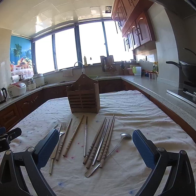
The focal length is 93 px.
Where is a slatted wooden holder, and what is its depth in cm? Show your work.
Location: (83, 99)
Edge pixels: (81, 74), (84, 112)
Size in pixels = √((84 − 81)² + (112 − 74)²) = 38 px
Actual size ≈ 19.3 cm
Depth = focal length × actual size ÷ size in pixels = 93 × 19.3 ÷ 38 = 47.2 cm
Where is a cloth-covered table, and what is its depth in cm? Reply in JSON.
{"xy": [138, 108], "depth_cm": 42.1}
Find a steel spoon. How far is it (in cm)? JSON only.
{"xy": [119, 141], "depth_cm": 23.8}
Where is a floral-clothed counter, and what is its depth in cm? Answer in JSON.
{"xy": [131, 108], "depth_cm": 43.1}
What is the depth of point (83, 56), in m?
1.988
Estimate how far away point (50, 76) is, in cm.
203.4
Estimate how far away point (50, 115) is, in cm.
46.6
